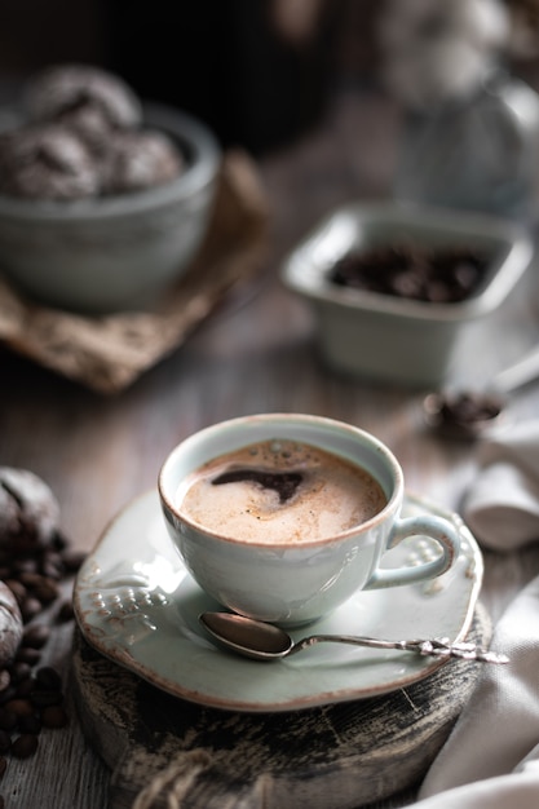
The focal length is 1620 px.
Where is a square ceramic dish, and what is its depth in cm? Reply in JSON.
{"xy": [391, 317], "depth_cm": 81.7}
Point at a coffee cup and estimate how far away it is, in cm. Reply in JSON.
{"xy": [292, 514], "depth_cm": 60.9}
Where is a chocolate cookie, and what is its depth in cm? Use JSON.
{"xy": [82, 96], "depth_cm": 88.6}
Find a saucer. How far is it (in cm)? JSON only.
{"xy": [202, 672], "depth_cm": 58.5}
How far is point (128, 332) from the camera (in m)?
0.852
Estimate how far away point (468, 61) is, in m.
0.936
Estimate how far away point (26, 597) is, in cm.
67.7
